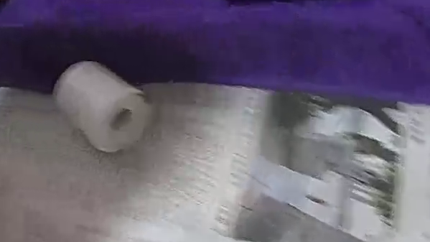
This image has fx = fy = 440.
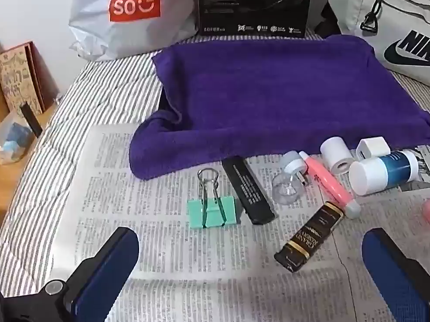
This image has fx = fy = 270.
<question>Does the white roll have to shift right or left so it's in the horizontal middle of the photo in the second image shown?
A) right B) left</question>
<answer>B</answer>
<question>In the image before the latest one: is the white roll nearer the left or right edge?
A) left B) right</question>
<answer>A</answer>
